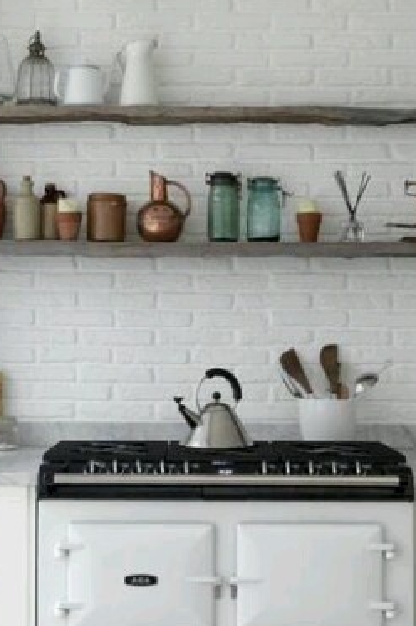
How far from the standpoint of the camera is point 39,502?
3206 mm

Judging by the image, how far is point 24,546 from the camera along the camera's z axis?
127 inches

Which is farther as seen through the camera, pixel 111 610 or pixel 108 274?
pixel 108 274

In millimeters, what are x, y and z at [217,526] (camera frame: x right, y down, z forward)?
(25, 577, 3192)

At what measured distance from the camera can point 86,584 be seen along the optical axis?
3175mm

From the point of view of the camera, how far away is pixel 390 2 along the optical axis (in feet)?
13.1

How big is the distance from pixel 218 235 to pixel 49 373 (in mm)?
749

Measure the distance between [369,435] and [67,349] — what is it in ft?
3.46

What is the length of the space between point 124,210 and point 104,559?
1216 mm

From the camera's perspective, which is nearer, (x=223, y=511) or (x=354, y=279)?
(x=223, y=511)

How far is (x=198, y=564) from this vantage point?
3.16 metres

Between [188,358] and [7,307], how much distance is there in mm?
636

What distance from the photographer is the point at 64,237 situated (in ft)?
12.6

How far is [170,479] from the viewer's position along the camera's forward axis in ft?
10.5

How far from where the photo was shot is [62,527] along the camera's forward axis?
3.21m

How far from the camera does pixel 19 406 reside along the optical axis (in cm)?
400

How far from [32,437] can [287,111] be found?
1369 mm

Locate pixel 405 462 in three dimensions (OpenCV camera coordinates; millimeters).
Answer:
(550, 417, 3273)

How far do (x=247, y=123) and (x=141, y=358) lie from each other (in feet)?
2.85

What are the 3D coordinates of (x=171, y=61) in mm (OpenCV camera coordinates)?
(-122, -853, 4010)

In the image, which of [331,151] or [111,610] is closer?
[111,610]
